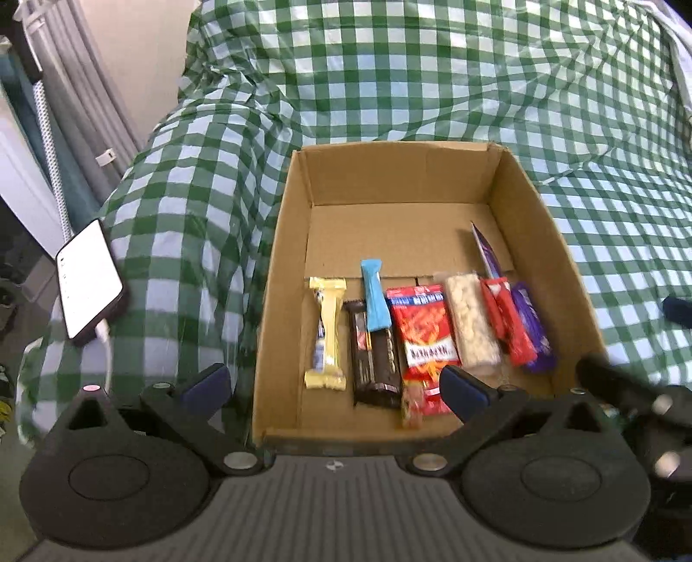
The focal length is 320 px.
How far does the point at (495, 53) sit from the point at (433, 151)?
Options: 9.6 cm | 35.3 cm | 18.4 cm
35.3 cm

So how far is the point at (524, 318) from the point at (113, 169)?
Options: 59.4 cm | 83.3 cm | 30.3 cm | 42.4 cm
83.3 cm

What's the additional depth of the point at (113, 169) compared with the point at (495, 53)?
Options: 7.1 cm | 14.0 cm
14.0 cm

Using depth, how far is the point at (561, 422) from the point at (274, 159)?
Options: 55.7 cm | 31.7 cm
55.7 cm

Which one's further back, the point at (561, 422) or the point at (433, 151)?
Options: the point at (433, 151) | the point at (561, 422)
the point at (433, 151)

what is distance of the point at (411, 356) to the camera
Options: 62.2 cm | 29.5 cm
29.5 cm

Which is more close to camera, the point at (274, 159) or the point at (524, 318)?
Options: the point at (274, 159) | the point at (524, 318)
the point at (524, 318)

